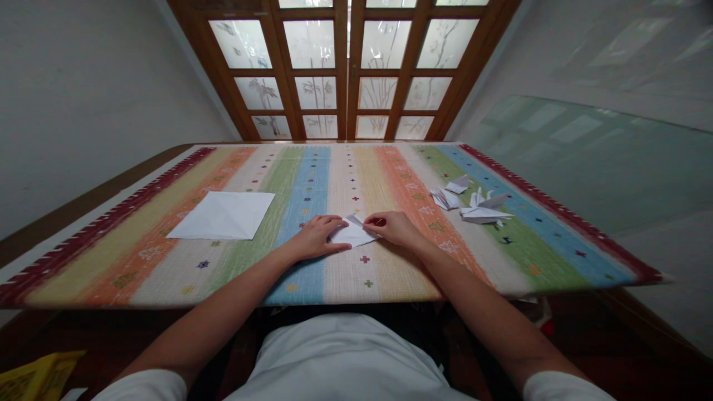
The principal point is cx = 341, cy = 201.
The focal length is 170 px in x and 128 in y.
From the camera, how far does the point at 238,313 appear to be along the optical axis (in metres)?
0.275

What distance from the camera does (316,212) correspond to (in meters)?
0.490

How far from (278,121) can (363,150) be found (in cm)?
177.7

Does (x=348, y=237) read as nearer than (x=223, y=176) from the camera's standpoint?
Yes

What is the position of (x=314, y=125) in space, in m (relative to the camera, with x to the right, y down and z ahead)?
(-0.330, -1.257, 2.154)

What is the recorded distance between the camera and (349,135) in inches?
90.24

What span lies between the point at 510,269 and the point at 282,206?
576 mm

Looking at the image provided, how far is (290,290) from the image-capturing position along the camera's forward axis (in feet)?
1.078

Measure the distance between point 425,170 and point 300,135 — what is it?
2081 millimetres

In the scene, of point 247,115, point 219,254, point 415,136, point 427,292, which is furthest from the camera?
point 415,136

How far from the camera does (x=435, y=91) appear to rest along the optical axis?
1.751m

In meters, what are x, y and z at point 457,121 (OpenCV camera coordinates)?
(1.306, -1.189, 1.938)

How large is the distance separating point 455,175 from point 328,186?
477 mm

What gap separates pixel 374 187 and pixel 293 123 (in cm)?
209.5

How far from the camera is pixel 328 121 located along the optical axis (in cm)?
209.9

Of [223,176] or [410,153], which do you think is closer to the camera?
[223,176]

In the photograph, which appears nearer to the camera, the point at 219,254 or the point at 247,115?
the point at 219,254

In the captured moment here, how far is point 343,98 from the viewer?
1.872m

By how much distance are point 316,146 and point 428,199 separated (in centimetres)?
60.0

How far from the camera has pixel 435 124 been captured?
202.5cm

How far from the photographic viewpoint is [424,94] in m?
1.788

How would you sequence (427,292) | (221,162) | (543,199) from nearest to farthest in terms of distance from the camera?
1. (427,292)
2. (543,199)
3. (221,162)

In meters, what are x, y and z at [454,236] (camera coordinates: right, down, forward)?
(0.280, 0.113, 0.427)
